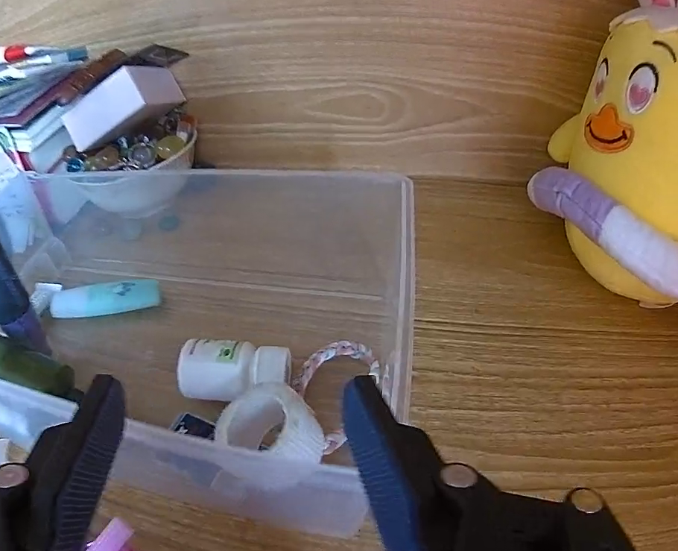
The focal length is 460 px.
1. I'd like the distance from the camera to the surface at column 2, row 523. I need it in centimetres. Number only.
5.0
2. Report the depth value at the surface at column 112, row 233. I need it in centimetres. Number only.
31.4
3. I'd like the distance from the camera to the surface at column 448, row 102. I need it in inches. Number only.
13.1
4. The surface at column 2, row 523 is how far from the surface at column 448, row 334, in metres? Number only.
0.231
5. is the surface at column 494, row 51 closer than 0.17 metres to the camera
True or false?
false
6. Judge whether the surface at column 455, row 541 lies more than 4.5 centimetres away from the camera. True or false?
true
